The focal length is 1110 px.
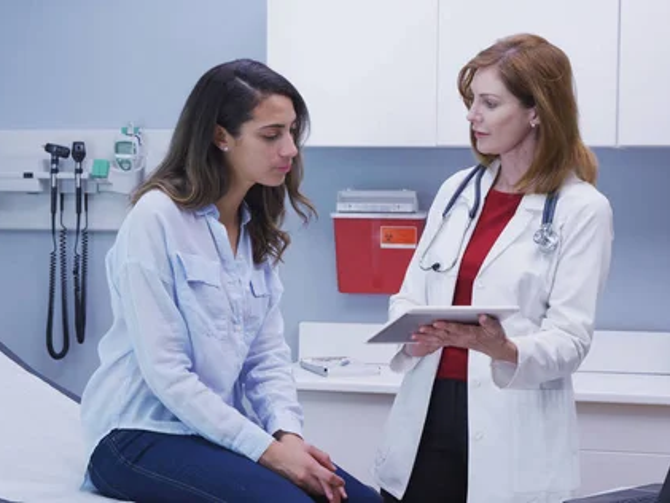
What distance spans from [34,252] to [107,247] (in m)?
0.26

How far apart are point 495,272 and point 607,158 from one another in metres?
1.27

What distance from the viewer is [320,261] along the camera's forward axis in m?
3.41

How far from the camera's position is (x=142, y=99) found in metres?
3.49

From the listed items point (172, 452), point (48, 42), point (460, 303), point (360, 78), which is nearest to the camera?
point (172, 452)

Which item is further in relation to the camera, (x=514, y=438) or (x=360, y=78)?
(x=360, y=78)

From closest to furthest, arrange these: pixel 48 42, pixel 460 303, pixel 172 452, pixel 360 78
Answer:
1. pixel 172 452
2. pixel 460 303
3. pixel 360 78
4. pixel 48 42

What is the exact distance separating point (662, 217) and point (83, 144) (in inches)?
69.9

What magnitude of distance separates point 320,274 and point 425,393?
133cm

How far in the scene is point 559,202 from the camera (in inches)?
82.9

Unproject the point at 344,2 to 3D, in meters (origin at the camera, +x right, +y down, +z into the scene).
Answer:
(0.03, -0.68, 3.01)

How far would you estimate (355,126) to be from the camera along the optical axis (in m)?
3.03

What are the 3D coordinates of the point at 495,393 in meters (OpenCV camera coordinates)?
(0.30, 0.26, 2.06)

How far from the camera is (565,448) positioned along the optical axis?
2056 mm

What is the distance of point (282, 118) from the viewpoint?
2.00 m

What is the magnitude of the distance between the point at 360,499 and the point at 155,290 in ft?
1.71

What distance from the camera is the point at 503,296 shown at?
6.80ft

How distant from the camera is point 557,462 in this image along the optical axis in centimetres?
205

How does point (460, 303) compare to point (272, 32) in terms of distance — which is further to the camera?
point (272, 32)

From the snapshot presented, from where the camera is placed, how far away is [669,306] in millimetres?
3216

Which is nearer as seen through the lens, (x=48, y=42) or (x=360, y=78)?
(x=360, y=78)

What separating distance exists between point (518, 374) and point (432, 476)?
0.29m

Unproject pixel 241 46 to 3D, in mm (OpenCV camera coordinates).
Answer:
(-291, -634, 3419)
